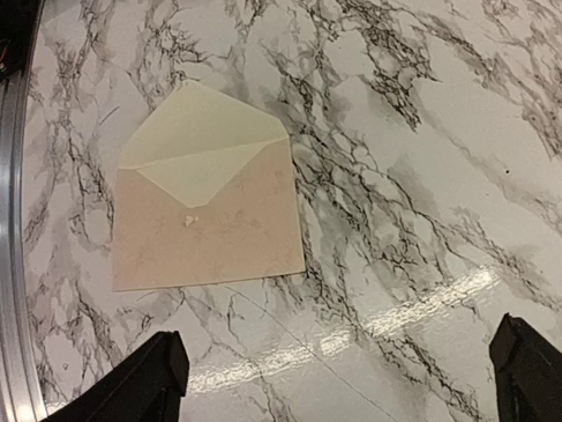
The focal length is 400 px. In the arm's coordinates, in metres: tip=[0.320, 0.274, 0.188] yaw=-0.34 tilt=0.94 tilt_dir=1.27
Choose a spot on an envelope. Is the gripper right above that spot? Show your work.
Envelope: pixel (207, 212)
Where the gripper would land: (345, 352)
Offset right in the picture: about -0.105 m
Offset up in the picture: about 0.105 m
Picture right, in the arm's axes = (cos(yaw), sin(yaw)) = (cos(-0.34), sin(-0.34)) = (0.943, -0.333)
Picture up, in the arm's axes = (-sin(yaw), cos(yaw)) = (0.333, 0.943)
Move = offset right * picture right + offset up * picture up = -0.105 * (0.943, -0.333) + 0.105 * (0.333, 0.943) = (-0.064, 0.134) m
Goal = tip + move = (0.320, 0.274) + (-0.064, 0.134) = (0.256, 0.408) m
Length of the move = sqrt((-0.064)^2 + 0.134^2) = 0.148 m
Lined up (within 0.02 m)? 0.148 >= 0.02, so no
